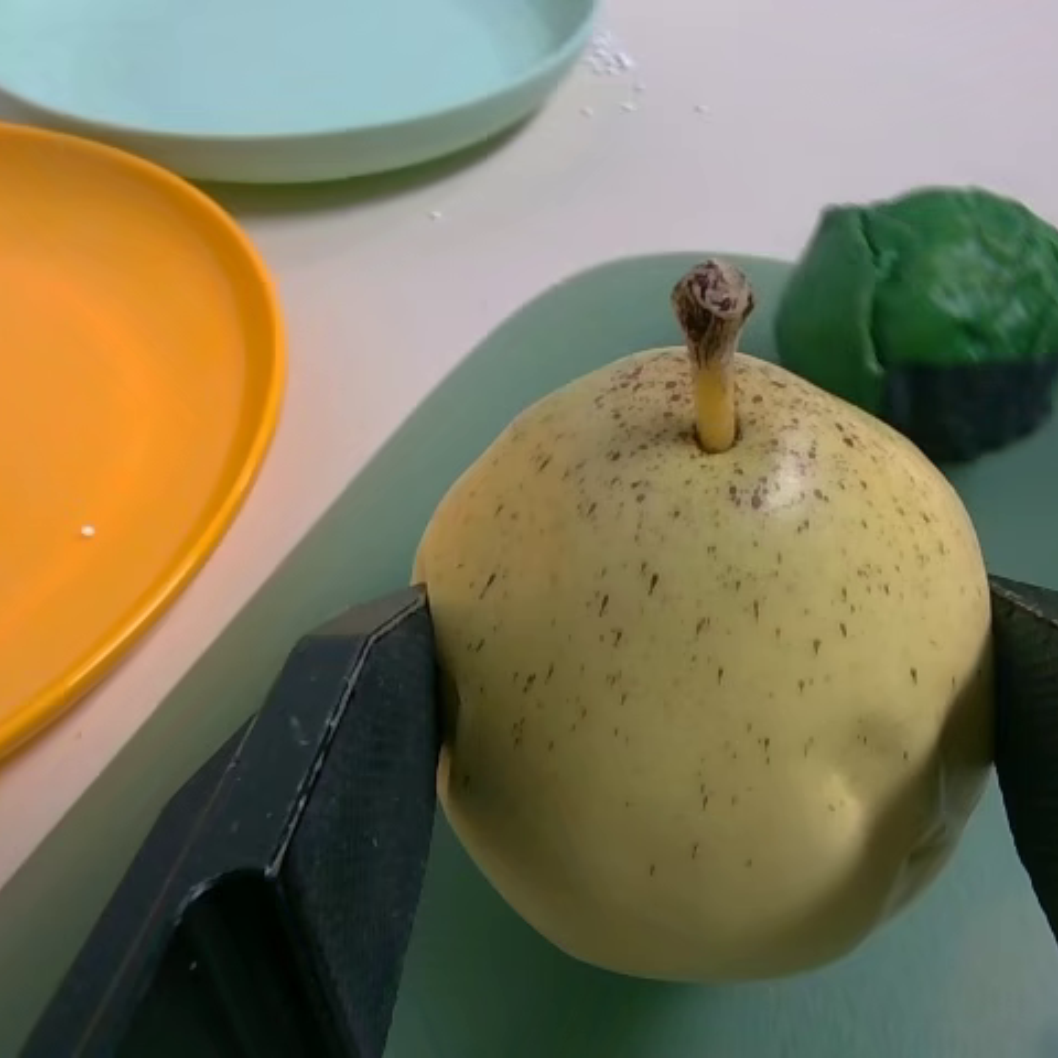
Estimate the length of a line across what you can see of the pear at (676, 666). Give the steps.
Physical span ≈ 5.7 cm
Endpoints: (444, 691), (990, 633)
Apparent span = √((990 − 444)² + (691 − 633)²) = 549 px
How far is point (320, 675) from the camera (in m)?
0.073
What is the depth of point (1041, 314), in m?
0.155
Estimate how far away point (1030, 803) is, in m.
0.086
